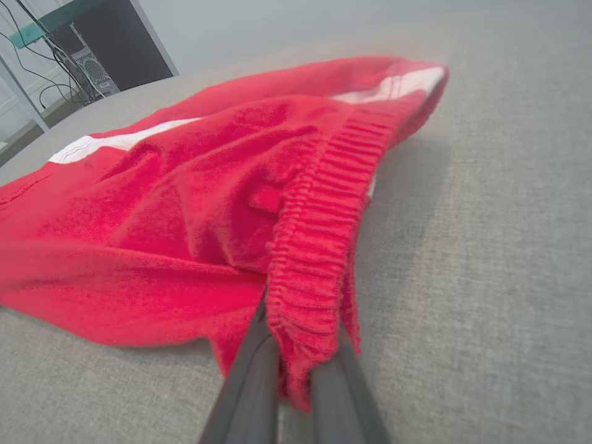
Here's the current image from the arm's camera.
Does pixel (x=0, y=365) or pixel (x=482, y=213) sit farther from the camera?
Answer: Pixel (x=0, y=365).
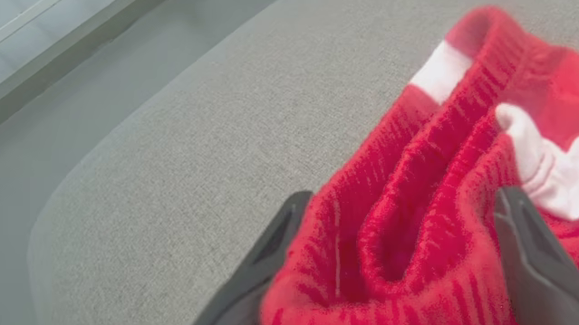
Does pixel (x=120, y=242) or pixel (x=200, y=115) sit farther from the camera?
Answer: Pixel (x=200, y=115).
